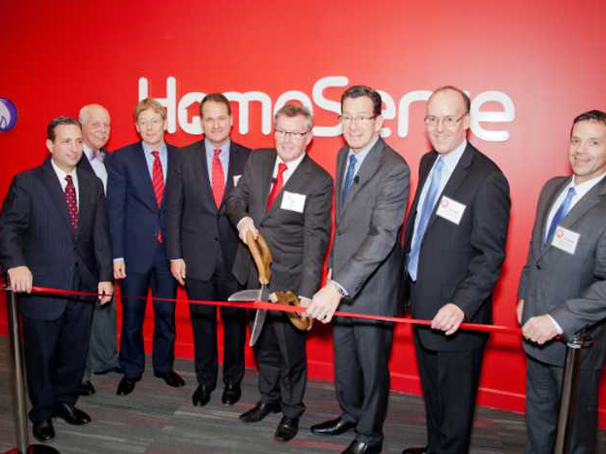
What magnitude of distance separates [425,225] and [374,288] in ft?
1.48

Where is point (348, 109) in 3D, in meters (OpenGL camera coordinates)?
(0.24, 0.62, -2.63)

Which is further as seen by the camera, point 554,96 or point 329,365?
point 329,365

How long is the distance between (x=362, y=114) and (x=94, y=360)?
2.95m

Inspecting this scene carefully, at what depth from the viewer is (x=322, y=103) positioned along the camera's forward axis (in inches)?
150

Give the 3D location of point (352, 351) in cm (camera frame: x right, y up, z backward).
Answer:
(30, -74, -300)

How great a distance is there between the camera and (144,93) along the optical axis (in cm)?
422

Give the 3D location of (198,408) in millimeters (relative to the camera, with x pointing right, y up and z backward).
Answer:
(-730, -1276, -3530)

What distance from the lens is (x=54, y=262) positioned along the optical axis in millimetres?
3022

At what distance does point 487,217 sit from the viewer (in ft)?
7.66

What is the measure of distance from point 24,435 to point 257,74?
2865mm

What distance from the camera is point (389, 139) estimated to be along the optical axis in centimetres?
374

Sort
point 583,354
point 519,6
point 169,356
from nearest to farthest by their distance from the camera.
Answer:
point 583,354, point 519,6, point 169,356

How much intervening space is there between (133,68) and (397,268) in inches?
114

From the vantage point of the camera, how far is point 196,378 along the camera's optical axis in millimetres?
3757

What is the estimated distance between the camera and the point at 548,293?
7.60 feet

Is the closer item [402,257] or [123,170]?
[402,257]

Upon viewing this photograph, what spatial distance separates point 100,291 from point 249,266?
3.23ft

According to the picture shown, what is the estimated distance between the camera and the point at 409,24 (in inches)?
140

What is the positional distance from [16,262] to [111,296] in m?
0.63

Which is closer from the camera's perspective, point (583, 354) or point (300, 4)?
point (583, 354)

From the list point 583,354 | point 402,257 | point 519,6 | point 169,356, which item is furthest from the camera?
point 169,356

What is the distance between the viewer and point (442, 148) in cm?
248
